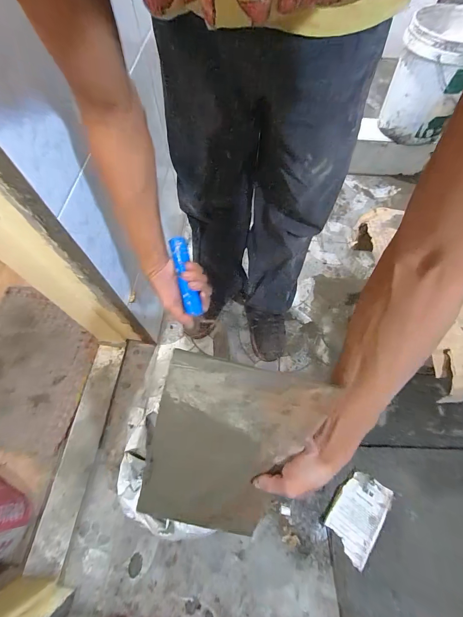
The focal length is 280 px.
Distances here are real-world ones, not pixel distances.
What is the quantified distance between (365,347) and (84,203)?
49.6cm

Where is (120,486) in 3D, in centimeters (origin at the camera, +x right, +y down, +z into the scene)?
(-25.0, 40.3, 63.2)

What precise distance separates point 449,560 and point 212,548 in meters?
0.597

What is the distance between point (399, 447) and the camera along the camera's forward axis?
2.639ft

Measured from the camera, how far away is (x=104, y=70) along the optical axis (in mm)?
278

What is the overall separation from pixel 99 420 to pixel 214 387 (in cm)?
64.1

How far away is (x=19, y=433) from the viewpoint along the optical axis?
0.805 m

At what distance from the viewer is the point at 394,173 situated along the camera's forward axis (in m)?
1.232

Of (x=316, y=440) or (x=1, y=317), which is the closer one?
(x=316, y=440)

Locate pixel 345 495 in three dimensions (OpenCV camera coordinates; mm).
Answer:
(302, 497, 742)

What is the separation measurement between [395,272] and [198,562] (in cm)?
80.1

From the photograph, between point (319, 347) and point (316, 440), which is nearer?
point (316, 440)

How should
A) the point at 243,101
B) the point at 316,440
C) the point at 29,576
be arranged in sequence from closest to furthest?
the point at 316,440, the point at 243,101, the point at 29,576

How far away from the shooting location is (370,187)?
49.00 inches

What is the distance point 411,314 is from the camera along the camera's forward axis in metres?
0.262

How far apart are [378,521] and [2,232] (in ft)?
3.389

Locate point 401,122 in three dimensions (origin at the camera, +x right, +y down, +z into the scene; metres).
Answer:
(0.651, -0.711, 1.069)

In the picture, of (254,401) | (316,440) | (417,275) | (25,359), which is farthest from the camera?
(25,359)

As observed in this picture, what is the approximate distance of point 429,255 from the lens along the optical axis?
240mm

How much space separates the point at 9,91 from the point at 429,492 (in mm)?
1264

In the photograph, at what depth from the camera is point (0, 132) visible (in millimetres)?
323

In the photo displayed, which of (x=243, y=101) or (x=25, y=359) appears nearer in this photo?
(x=243, y=101)

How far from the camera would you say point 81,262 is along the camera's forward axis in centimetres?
52.2
